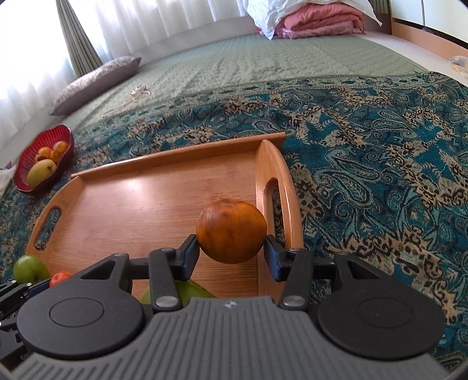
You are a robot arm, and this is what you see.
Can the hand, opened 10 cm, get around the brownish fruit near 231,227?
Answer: Yep.
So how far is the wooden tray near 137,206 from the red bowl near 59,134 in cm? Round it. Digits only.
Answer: 45
